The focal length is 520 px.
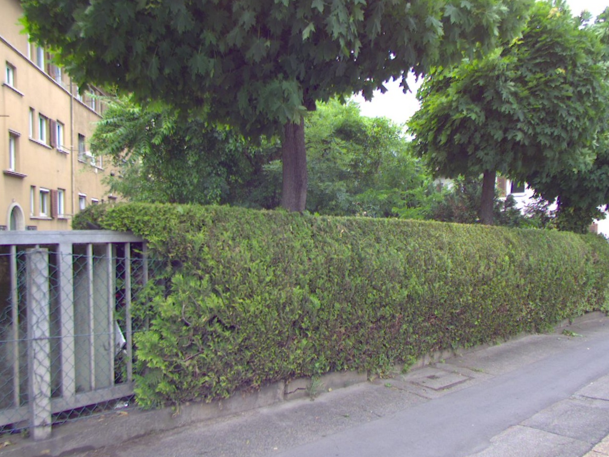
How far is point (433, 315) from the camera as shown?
6065 millimetres

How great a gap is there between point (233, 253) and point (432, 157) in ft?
17.3

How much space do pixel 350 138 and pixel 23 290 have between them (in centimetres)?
1064

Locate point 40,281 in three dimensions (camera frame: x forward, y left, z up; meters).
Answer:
(2.94, 1.54, -0.30)

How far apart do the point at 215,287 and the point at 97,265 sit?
84cm

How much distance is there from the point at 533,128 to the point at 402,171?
671 cm

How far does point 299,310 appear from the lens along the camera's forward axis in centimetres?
436

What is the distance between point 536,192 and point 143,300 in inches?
411

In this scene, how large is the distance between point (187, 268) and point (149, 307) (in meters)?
0.37

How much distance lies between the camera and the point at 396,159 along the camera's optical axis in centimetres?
1367

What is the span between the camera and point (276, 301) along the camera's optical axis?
4.16m

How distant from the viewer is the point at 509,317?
297 inches

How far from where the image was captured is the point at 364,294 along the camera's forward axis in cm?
502

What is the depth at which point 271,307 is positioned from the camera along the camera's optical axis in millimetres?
4118

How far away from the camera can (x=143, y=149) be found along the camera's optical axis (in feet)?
37.4

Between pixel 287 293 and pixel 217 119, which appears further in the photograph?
pixel 217 119

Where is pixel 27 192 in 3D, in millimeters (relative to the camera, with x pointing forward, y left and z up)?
(19243, 10558, 1337)

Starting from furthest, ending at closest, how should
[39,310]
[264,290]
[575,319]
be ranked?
[575,319], [264,290], [39,310]

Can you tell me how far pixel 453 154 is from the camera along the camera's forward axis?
26.5ft

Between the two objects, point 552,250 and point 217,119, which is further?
point 552,250

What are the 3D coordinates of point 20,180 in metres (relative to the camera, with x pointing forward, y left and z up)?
(18.61, 10.49, 1.70)

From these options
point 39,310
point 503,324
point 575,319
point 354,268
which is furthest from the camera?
point 575,319

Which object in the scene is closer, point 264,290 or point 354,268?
point 264,290
